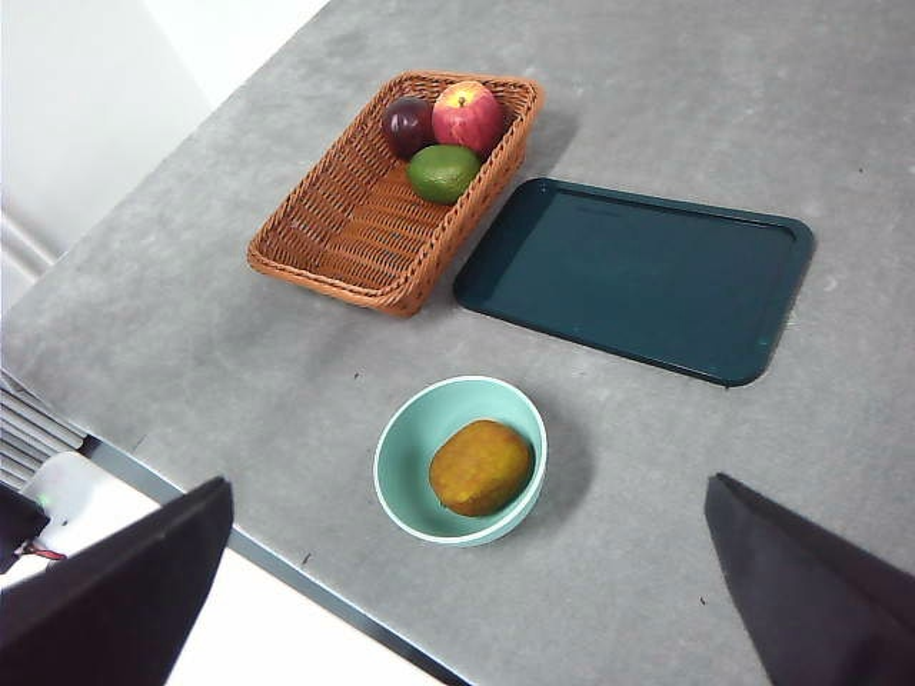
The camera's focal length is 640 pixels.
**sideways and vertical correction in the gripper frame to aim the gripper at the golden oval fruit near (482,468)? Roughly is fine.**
1 cm right and 16 cm down

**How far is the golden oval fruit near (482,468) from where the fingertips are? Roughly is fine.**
About 31 cm

